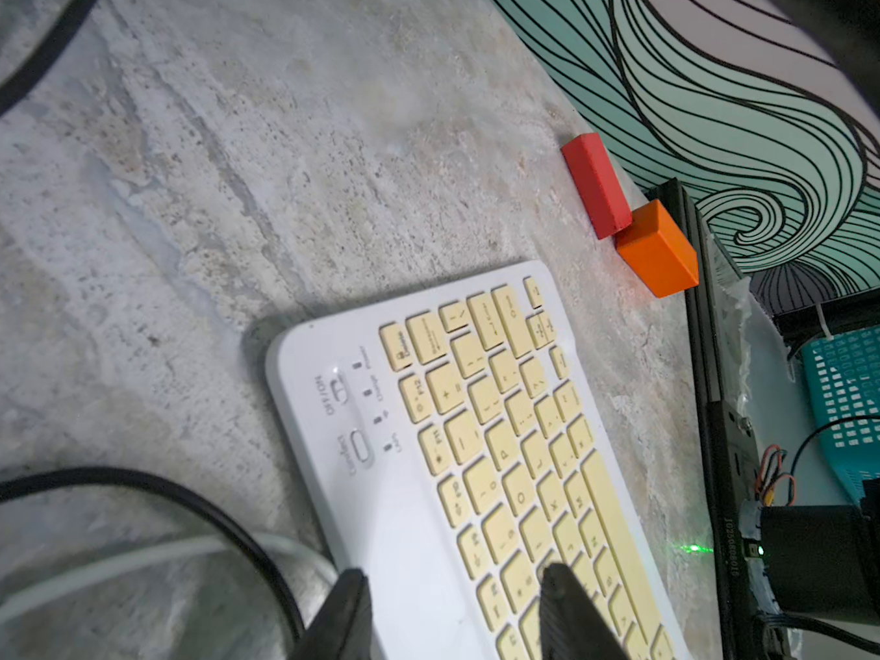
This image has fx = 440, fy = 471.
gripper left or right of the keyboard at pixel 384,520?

right

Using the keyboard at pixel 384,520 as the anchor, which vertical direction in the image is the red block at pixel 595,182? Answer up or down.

up

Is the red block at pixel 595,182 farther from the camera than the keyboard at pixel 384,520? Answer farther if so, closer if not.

farther

